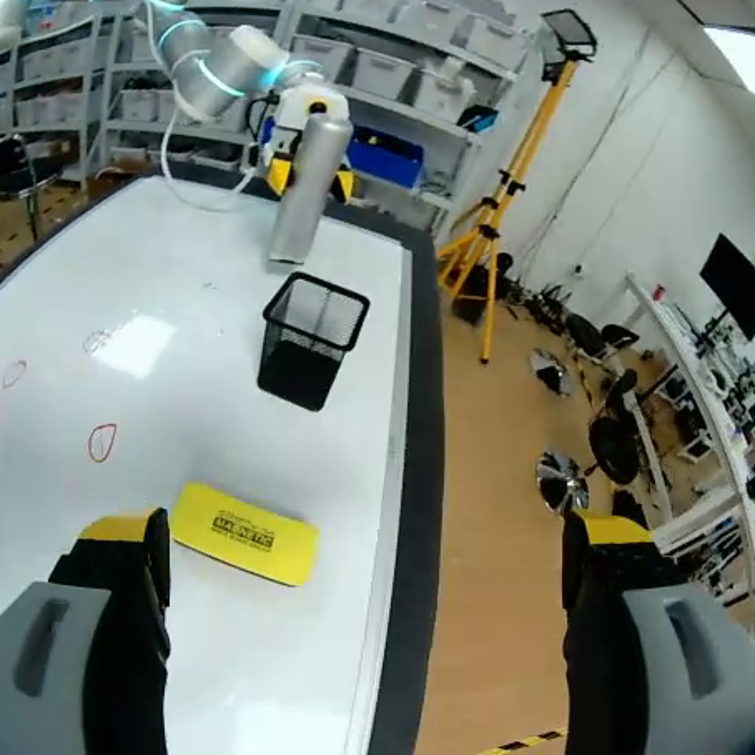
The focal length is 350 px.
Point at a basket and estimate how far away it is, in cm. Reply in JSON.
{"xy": [315, 318], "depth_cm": 34.3}
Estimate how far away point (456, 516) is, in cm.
118.5
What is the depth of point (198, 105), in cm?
38.1
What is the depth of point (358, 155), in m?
1.58
